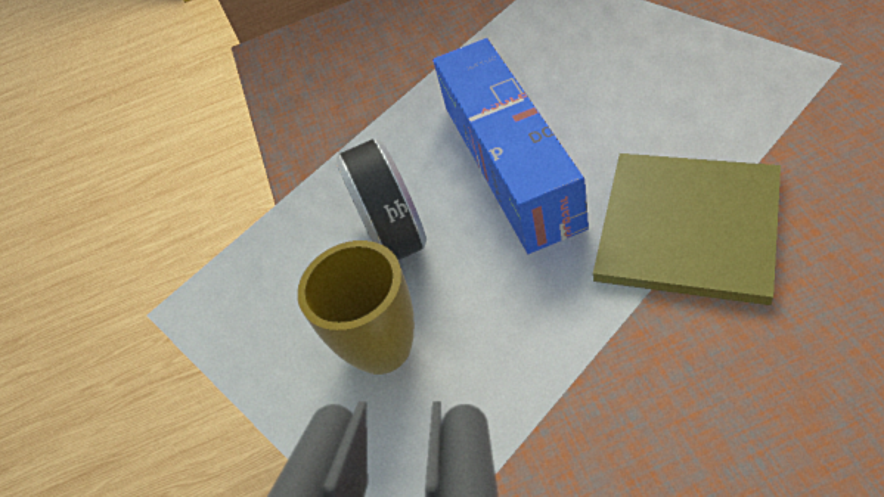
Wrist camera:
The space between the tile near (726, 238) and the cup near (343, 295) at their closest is 4.8 inches.
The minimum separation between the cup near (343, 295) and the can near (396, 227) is 0.7 inches.
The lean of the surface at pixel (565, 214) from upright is 0°.
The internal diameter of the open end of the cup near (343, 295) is 2.1 inches.
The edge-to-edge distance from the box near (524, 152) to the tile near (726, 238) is 0.4 inches.
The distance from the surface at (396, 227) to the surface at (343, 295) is 2.2 inches.
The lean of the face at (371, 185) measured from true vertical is 64°.
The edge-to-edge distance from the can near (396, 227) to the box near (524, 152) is 2.4 inches.
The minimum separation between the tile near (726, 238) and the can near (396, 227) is 4.5 inches.
